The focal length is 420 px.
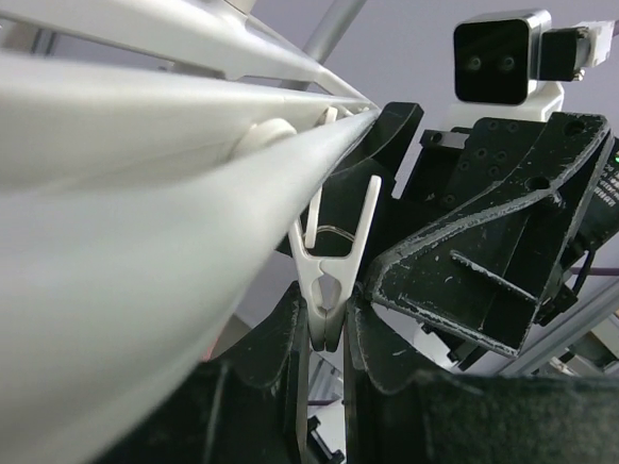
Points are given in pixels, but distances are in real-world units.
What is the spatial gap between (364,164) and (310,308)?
97mm

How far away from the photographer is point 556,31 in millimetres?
194

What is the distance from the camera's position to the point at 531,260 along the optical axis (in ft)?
0.52

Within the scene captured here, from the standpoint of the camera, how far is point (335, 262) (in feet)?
0.40

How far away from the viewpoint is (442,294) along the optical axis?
5.51 inches

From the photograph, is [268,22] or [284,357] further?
[268,22]

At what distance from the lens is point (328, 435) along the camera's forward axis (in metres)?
0.48

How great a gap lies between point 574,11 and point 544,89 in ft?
1.49

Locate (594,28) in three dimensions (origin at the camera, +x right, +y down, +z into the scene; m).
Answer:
(0.133, -0.096, 0.192)

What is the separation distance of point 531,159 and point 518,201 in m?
0.03

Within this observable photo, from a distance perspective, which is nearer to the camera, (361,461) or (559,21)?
(361,461)

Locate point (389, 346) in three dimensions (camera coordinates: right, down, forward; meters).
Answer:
(0.017, 0.024, 0.088)

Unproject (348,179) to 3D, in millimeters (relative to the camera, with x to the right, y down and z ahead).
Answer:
(17, -23, 188)

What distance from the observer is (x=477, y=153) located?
19.3cm

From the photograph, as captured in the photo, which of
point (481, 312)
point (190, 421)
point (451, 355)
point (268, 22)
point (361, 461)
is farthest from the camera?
point (268, 22)

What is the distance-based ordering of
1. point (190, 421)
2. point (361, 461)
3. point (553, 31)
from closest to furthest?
point (190, 421), point (361, 461), point (553, 31)

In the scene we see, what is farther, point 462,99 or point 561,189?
point 462,99

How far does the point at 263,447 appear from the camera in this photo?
0.06m

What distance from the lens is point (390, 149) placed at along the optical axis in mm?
207

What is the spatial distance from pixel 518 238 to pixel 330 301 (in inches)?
3.62

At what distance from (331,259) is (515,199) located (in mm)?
73

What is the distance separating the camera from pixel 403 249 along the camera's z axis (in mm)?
127
